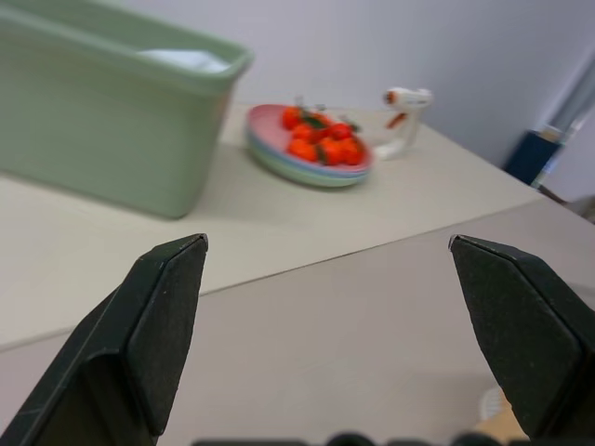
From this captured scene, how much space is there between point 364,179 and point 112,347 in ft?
1.68

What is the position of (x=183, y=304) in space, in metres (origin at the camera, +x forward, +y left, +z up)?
(0.082, 0.025, -0.018)

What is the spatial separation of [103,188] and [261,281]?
173mm

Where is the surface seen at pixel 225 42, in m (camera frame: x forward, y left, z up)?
(0.371, 0.072, 0.188)

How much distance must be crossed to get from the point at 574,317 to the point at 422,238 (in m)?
0.41

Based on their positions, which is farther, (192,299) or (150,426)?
(192,299)

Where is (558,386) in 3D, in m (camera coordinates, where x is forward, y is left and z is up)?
(0.062, -0.045, -0.028)

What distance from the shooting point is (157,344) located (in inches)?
2.65

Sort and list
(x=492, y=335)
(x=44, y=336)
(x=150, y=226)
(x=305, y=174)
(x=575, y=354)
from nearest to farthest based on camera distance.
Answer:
1. (x=575, y=354)
2. (x=492, y=335)
3. (x=44, y=336)
4. (x=150, y=226)
5. (x=305, y=174)

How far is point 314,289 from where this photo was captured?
12.91 inches

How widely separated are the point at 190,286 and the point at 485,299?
0.228ft

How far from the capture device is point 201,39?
0.37m

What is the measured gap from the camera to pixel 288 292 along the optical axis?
0.32 meters

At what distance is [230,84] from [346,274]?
7.97 inches

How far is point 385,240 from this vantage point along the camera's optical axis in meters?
0.43

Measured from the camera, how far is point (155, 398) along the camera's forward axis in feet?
0.22

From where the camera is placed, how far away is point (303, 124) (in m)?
0.52

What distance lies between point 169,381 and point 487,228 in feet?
1.83

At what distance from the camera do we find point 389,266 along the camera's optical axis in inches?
15.31

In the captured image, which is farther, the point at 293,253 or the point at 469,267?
the point at 293,253

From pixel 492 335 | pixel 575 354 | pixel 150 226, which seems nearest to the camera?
pixel 575 354

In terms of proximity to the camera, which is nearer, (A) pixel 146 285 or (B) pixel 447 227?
(A) pixel 146 285

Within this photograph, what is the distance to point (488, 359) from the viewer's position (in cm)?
8.3
